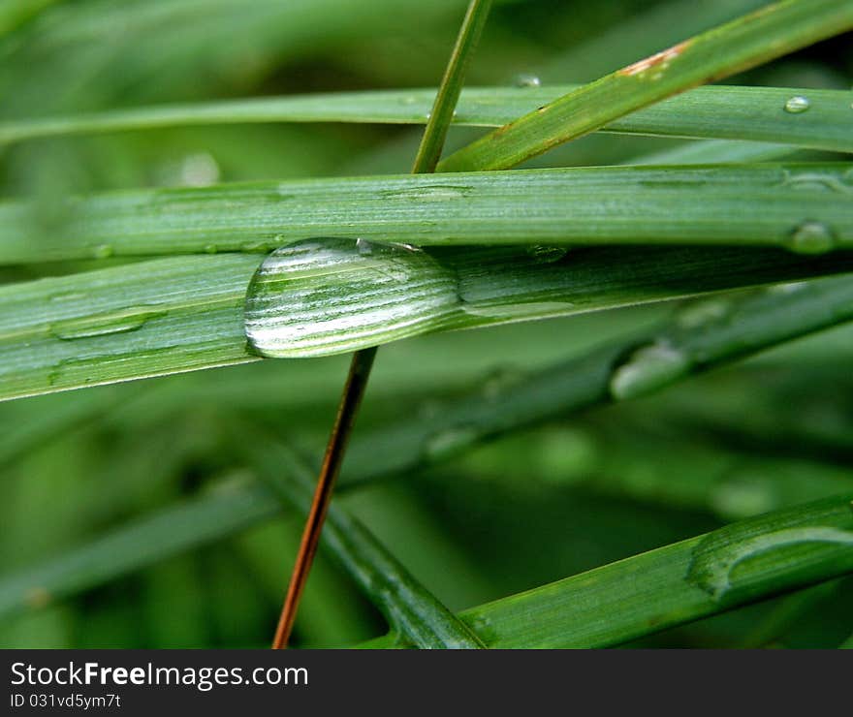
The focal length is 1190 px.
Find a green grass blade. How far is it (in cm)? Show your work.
Location: (363, 556)
Opposite edges: (247, 436), (455, 647)
Apparent span = sqrt((455 - 247)^2 + (647 - 436)^2) = 296 px
Actual span ≈ 1.4 cm
Distance = focal length * actual span / apparent span = 1190 * 1.4 / 296 = 5.6 cm
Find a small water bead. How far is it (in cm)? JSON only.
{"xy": [343, 297], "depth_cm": 5.2}
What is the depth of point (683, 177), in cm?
4.8
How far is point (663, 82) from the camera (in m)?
0.046
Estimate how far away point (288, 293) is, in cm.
5.2
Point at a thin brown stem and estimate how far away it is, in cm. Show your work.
Location: (325, 489)
Opposite edges: (278, 649), (365, 350)
Apparent span = sqrt((365 - 278)^2 + (649 - 350)^2) = 311 px
Actual span ≈ 1.4 cm
Distance = focal length * actual span / apparent span = 1190 * 1.4 / 311 = 5.4 cm
